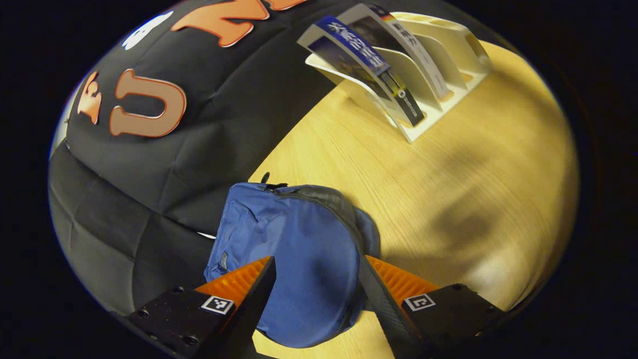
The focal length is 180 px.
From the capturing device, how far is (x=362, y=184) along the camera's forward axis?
28.8 centimetres

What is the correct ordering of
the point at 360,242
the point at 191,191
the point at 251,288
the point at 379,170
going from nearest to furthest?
1. the point at 251,288
2. the point at 360,242
3. the point at 379,170
4. the point at 191,191

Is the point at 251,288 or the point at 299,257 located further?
the point at 299,257

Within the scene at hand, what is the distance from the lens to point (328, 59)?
0.245 meters

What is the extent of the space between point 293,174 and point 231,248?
0.877ft

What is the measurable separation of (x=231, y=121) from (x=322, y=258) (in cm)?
56.7

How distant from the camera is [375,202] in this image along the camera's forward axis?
0.822 ft

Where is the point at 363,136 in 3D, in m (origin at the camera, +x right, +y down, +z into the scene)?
(0.092, -0.100, 0.345)

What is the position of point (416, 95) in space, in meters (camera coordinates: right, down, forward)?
(0.169, -0.166, 0.239)

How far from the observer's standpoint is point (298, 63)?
0.446 meters

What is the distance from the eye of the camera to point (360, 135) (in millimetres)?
354

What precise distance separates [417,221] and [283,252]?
0.189 m

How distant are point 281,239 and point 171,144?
59.5 cm

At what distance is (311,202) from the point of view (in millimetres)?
243

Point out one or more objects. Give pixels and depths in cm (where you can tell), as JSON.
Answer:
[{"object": "pale wooden bench", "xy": [455, 183], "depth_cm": 17.3}, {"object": "white bookshelf", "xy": [447, 57]}, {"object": "schoolbag", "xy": [295, 260], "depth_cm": 20.8}]

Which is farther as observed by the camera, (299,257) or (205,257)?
(205,257)

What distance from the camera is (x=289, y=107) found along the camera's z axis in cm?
57.1

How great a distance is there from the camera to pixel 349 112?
1.403 ft
